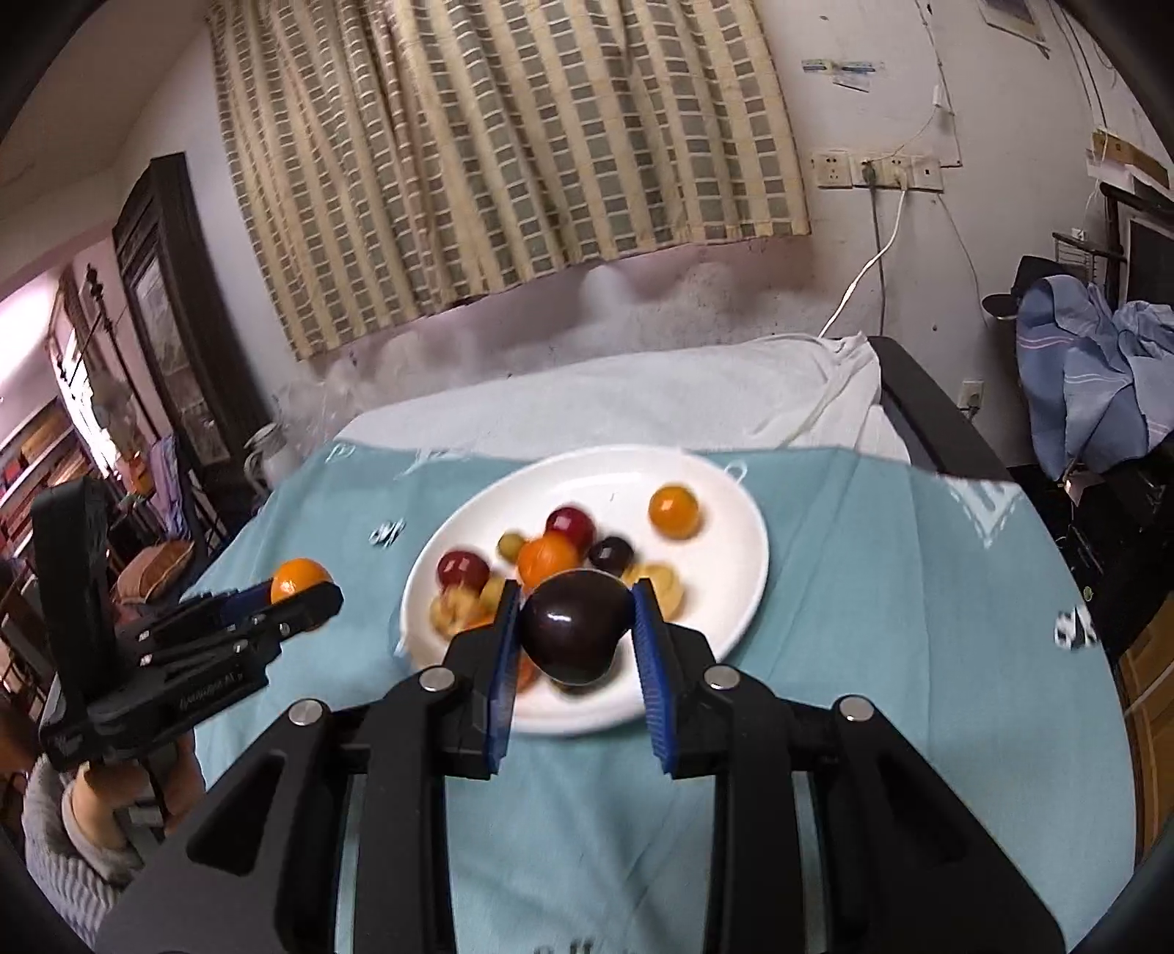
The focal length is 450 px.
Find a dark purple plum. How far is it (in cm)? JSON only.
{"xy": [577, 628], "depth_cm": 10.4}
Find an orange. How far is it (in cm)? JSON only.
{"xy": [298, 577], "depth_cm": 19.4}
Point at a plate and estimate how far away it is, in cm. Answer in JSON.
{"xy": [742, 588], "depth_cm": 24.8}
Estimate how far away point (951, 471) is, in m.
0.283
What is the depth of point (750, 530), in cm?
27.7
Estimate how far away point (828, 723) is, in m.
0.061
